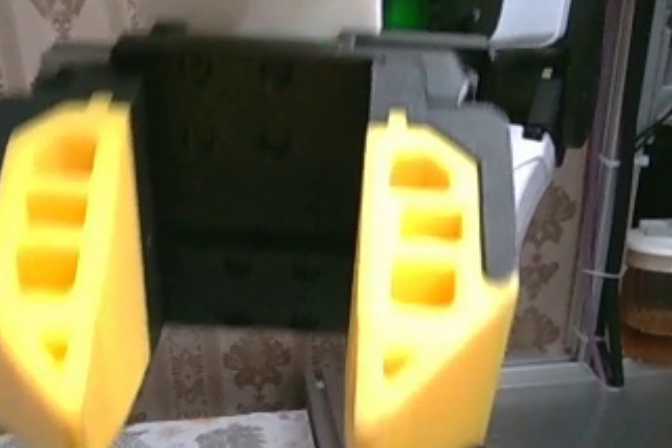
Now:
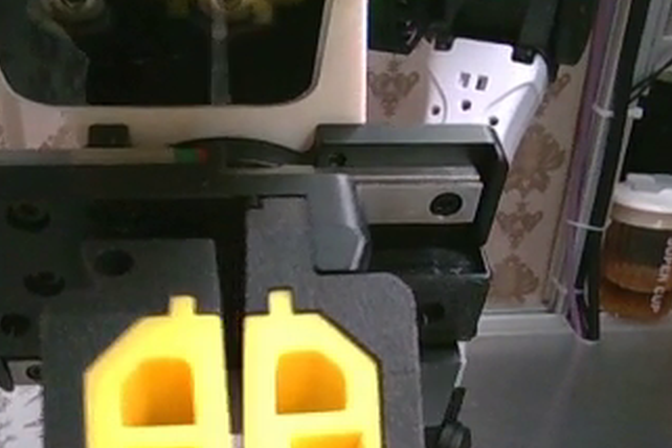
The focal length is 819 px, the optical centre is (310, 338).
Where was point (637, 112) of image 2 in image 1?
[643, 159]
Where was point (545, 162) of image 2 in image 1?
[557, 213]
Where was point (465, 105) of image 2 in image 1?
hidden
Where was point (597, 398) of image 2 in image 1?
[625, 445]
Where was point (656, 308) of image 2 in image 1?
out of view
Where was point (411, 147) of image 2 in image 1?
moved
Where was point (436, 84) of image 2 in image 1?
hidden
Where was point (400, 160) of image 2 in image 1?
moved
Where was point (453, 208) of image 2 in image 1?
moved
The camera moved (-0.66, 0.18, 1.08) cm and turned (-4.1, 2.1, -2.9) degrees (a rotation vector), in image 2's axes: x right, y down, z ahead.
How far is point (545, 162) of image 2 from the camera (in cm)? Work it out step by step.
Match in image 1: (557, 213)
Lens distortion: small
Corrected for the turn = (557, 213) rotated by (4.1, -2.1, 2.9) degrees = (535, 166)
Disparity in x = 535 - 545 = -10 px
Pixels from centre = 535 - 310 = 225 px
Depth = (focal length * move right - pixels from centre * move ahead) / disparity = (819 * (-0.66) - 225 * 1.08) / (-10) = (-540.54 - 243) / (-10) = -783.54 / (-10) = 78.4 cm
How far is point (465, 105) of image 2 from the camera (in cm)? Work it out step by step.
Match in image 1: hidden, so can't triangulate
Depth by eye ~ 46.2 cm
